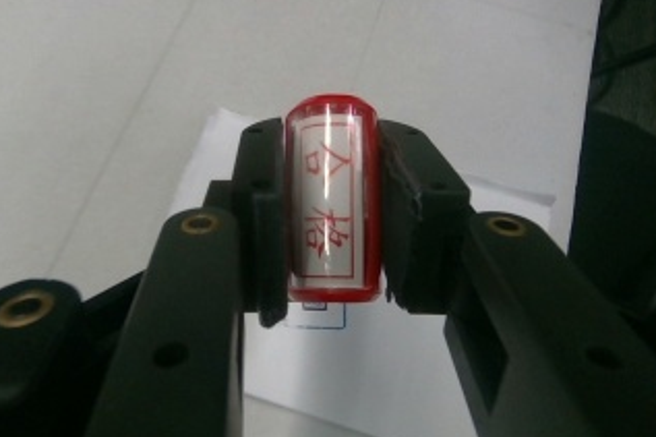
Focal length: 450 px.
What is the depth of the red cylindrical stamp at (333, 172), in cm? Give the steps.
Actual size ≈ 4.7 cm
Endpoints: (333, 96), (333, 301)
Size in pixels = 301 - 96 = 205 px
Depth = focal length * actual size / size in pixels = 450 * 4.7 / 205 = 10.3 cm
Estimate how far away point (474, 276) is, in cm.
7.5
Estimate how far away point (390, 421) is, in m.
0.16
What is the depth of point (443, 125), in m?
0.21
